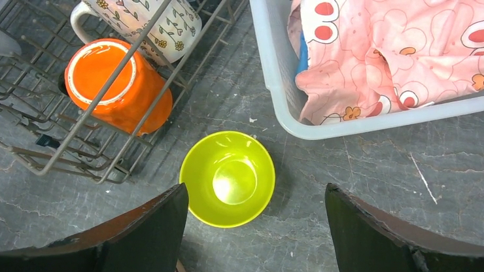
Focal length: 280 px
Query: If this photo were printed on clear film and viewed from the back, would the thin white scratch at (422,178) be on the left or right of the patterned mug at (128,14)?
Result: left
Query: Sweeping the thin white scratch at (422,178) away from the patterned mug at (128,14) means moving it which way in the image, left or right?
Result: right
